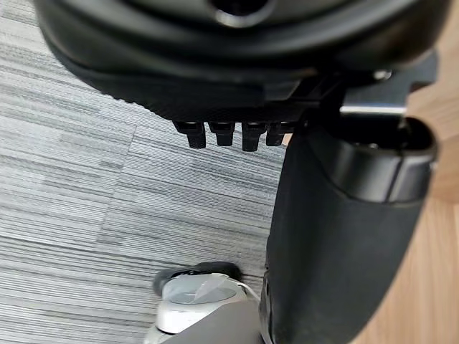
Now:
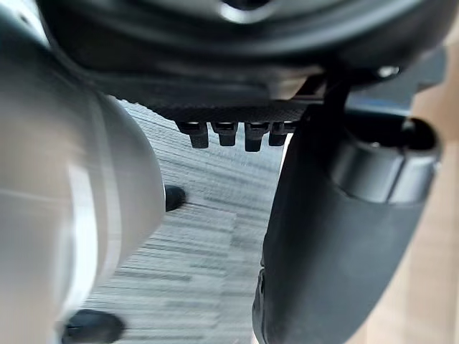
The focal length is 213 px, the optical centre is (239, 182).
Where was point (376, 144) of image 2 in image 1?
on the gripper
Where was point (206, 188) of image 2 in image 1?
[260, 252]
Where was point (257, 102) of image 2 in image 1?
on the gripper
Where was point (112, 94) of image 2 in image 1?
on the gripper
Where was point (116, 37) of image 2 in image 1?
on the gripper
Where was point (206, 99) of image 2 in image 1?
on the gripper
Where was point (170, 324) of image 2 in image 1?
out of view
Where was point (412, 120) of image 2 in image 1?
on the gripper
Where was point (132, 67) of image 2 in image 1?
on the gripper
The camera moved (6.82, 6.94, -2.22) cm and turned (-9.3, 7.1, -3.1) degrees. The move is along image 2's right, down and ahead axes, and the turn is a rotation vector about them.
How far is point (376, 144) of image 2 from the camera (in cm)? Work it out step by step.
In image 1: it moves with the camera, so can't triangulate
Estimated depth ≈ 3.9 cm
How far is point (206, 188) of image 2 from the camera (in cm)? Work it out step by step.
In image 1: (260, 252)
Lens distortion: small
Corrected for the turn = (260, 252) rotated by (9.3, -7.1, 3.1) degrees = (230, 215)
Shift in y = 215 - 188 = 27 px
Pixels from centre = 215 - 182 = 33 px
Depth = (focal length * move down - pixels from centre * move ahead) / shift = (213 * 6.94 - 33 * (-2.22)) / 27 = (1478.22 - (-73.26)) / 27 = 1551.48 / 27 = 57.5 cm
